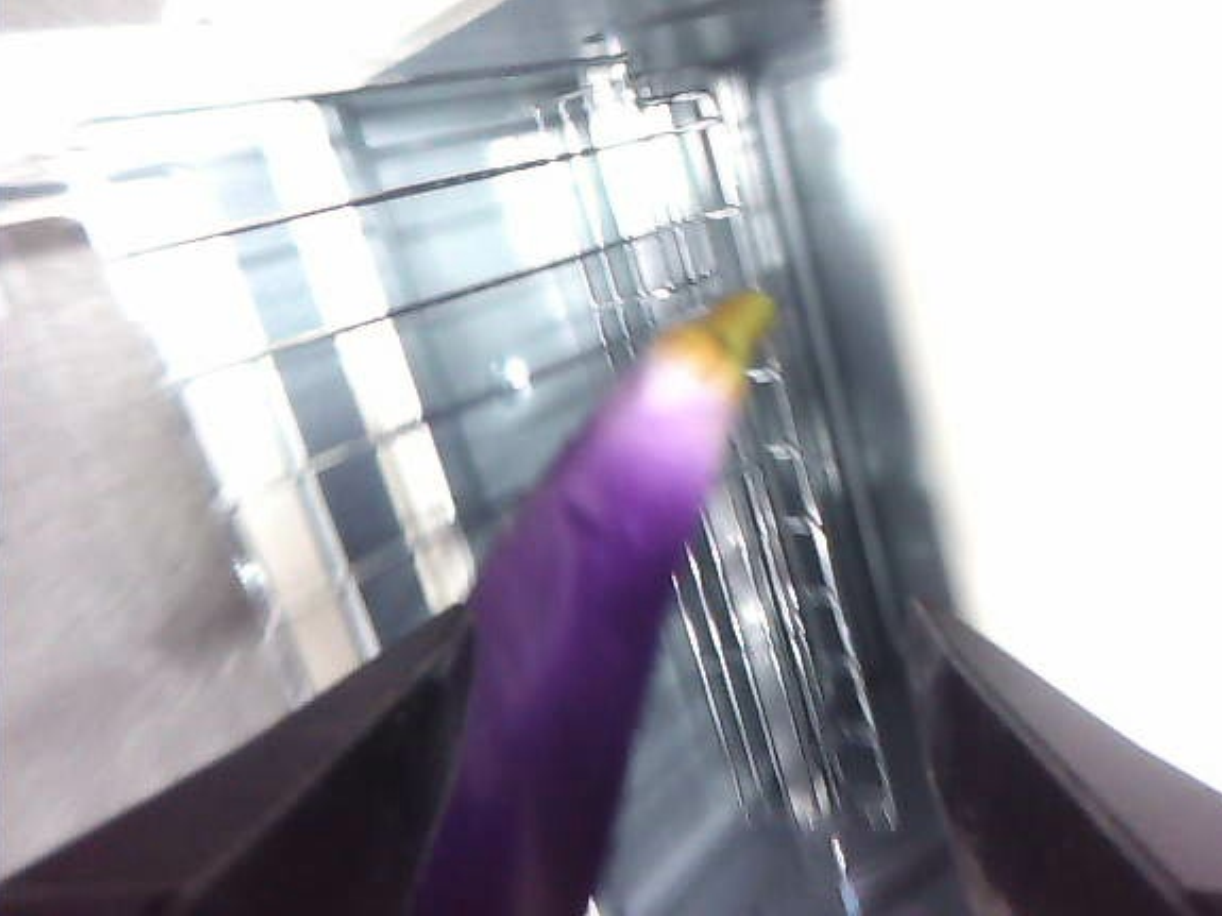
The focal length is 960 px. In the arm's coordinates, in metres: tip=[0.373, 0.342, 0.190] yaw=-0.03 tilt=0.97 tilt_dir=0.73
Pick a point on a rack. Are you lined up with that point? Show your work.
Rack: pixel (800, 600)
Spot straight below the gripper: (194, 628)
Gap right in the image ≈ 0.176 m
Gap up in the image ≈ 0.011 m
Image right, in the arm's axes = (cos(yaw), sin(yaw)) = (cos(-0.03), sin(-0.03)) = (1.000, -0.030)
Image up, in the arm's axes = (-sin(yaw), cos(yaw)) = (0.030, 1.000)
Move = gap right × image right + gap up × image up = 0.176 × (1.000, -0.030) + 0.011 × (0.030, 1.000) = (0.176, 0.006) m
Goal = tip + move = (0.373, 0.342) + (0.176, 0.006) = (0.549, 0.348) m
Length of the move = √(0.176² + 0.006²) = 0.176 m
Lined up (within 0.02 m)? 0.176 ≥ 0.02, so no
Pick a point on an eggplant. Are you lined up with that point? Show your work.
Eggplant: pixel (598, 600)
Spot straight below the gripper: (194, 628)
Gap right in the image ≈ 0.029 m
Gap up in the image ≈ 0.006 m
Image right, in the arm's axes = (cos(yaw), sin(yaw)) = (cos(-0.03), sin(-0.03)) = (1.000, -0.030)
Image up, in the arm's axes = (-sin(yaw), cos(yaw)) = (0.030, 1.000)
Move = gap right × image right + gap up × image up = 0.029 × (1.000, -0.030) + 0.006 × (0.030, 1.000) = (0.029, 0.005) m
Goal = tip + move = (0.373, 0.342) + (0.029, 0.005) = (0.402, 0.347) m
Length of the move = √(0.029² + 0.005²) = 0.029 m
Lined up (within 0.02 m)? 0.029 ≥ 0.02, so no
